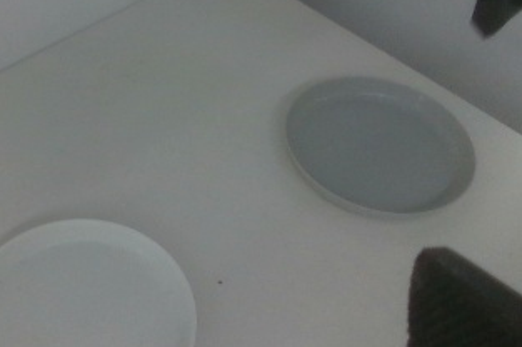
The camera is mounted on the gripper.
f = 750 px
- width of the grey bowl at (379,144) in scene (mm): 182
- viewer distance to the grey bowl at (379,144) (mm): 754
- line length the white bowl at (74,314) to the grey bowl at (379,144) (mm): 347
